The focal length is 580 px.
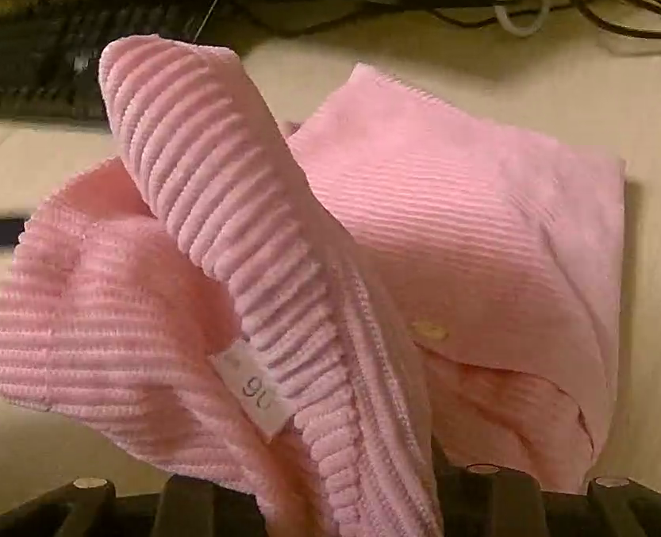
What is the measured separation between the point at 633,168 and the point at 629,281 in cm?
8.5

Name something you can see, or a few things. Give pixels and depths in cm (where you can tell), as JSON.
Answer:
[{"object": "pink ribbed knit garment", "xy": [470, 211]}, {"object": "black keyboard", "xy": [41, 60], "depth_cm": 48.1}, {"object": "white tag", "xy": [255, 393]}]

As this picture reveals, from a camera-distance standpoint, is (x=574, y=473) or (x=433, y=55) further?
(x=433, y=55)

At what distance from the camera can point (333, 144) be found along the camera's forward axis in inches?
11.90

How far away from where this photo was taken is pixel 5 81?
1.620ft

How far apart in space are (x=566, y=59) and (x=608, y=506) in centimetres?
38.5

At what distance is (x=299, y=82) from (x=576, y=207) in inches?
9.39

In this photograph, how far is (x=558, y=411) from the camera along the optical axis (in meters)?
0.190

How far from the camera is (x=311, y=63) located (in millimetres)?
441

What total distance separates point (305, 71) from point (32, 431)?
12.40 inches

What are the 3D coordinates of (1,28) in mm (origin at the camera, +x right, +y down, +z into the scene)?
(-358, -264, 534)

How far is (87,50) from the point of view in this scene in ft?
1.509

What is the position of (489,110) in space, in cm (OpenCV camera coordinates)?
(10.3, -10.4, 36.7)

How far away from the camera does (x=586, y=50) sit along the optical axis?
15.40 inches

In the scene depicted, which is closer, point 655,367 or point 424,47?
point 655,367

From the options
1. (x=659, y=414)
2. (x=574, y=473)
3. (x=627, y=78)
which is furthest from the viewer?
(x=627, y=78)

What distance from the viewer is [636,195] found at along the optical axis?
0.988 feet

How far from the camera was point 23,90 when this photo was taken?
0.477 metres
